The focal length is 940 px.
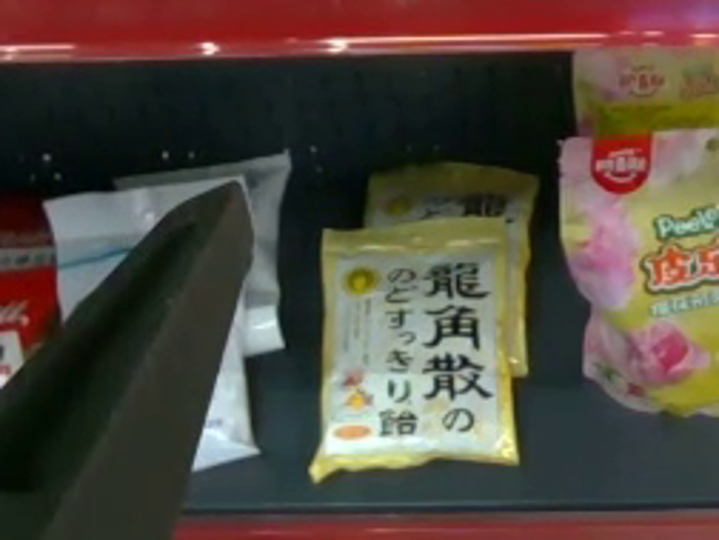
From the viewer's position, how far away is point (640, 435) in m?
0.614

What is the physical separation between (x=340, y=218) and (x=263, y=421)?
0.173 metres

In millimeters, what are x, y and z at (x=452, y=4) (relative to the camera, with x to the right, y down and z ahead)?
(27, -76, 269)

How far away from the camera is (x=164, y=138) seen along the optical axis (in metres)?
0.775

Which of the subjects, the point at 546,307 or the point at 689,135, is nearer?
the point at 689,135

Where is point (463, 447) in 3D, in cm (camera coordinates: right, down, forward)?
(6.8, 11.4, 60.5)

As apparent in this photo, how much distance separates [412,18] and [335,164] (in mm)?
494

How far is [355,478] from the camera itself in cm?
61.7

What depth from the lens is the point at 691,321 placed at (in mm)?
553

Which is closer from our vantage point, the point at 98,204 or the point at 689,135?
the point at 689,135

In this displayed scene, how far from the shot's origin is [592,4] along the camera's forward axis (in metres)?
0.262

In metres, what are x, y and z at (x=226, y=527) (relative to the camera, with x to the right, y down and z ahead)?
(-0.081, 0.163, 0.621)

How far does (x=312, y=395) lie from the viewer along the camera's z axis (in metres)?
0.660

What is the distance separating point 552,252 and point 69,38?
18.78 inches

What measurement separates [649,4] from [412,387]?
40.6 cm

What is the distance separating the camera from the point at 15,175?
32.26 inches

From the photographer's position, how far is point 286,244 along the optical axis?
0.737 meters

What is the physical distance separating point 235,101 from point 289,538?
325 mm

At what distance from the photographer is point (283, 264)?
0.727 meters

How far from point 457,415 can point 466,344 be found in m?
0.054
